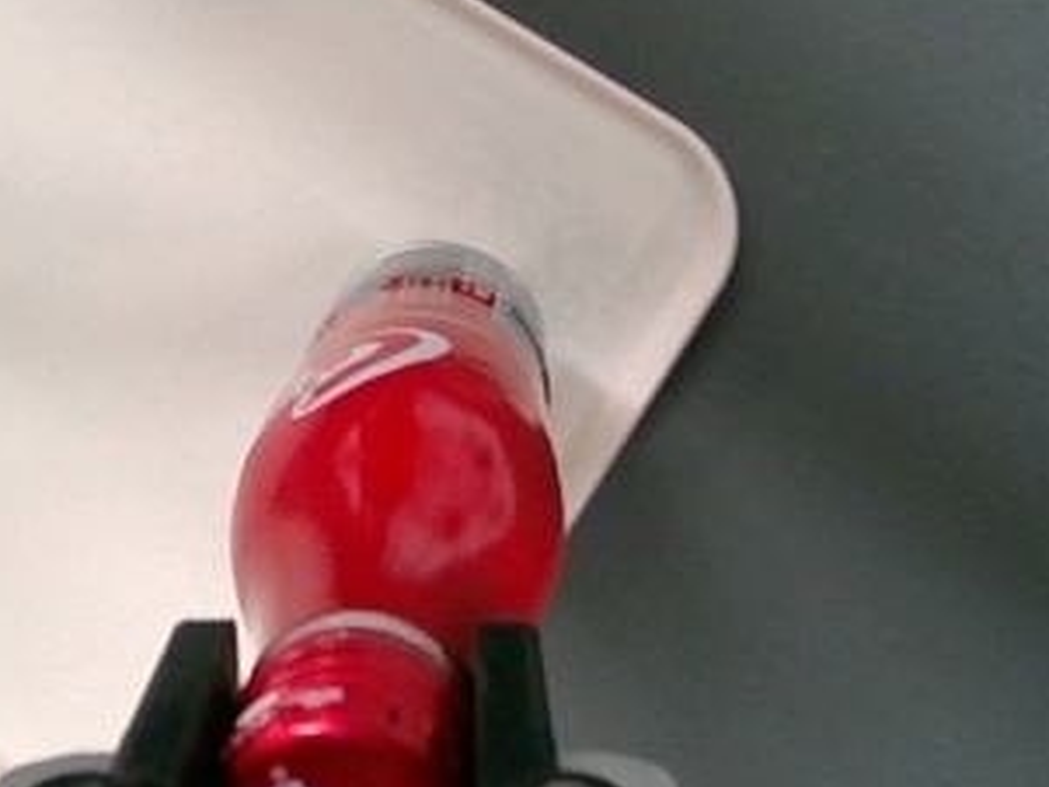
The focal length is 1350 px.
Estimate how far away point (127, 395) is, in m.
0.395
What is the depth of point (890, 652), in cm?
37.9
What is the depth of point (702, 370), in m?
0.386
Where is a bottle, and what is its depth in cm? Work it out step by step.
Pixel: (399, 517)
Edge pixels: (237, 588), (543, 605)
Size in pixels = √((543 − 237)² + (605 − 588)²) = 306 px
Real size ≈ 4.2 cm
Depth = focal length × real size ÷ size in pixels = 1350 × 4.2 ÷ 306 = 18.5 cm
